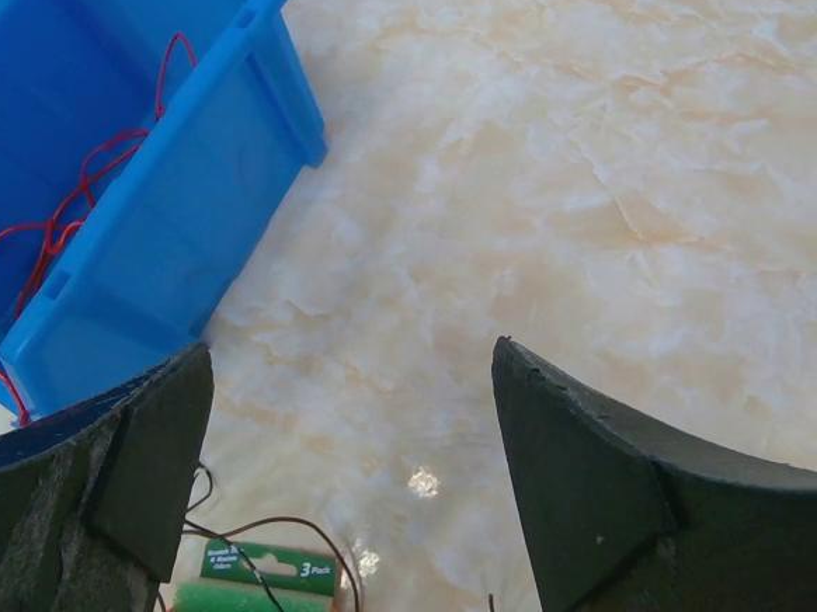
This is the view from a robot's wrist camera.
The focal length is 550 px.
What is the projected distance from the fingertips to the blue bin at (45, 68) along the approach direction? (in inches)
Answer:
8.1
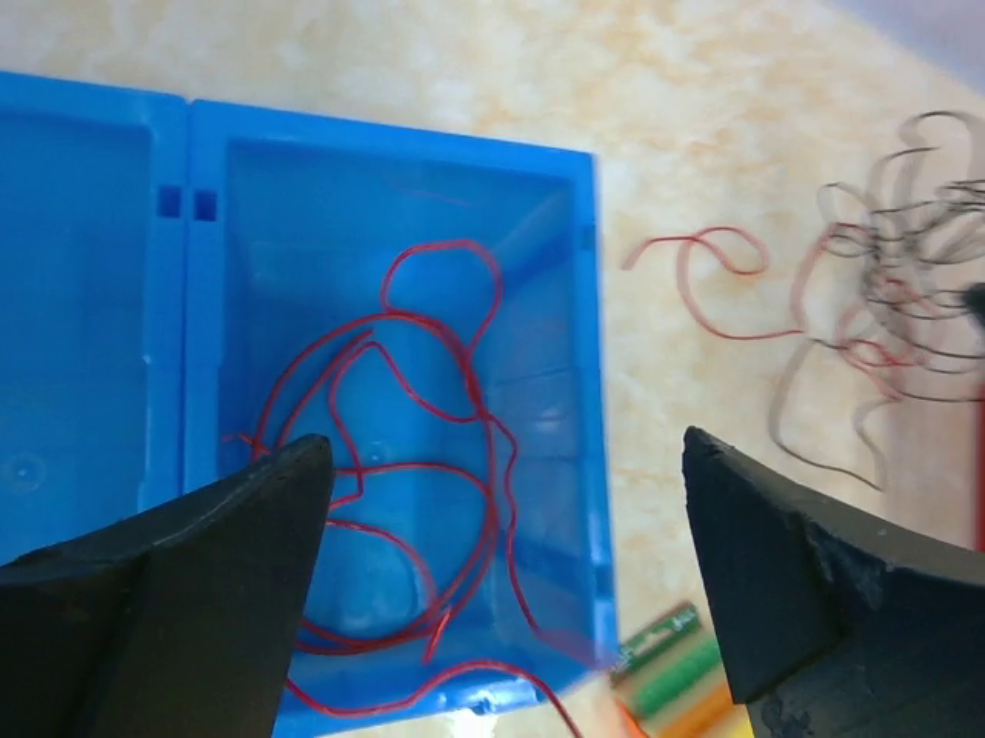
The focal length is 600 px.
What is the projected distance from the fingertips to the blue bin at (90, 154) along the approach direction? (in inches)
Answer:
4.1
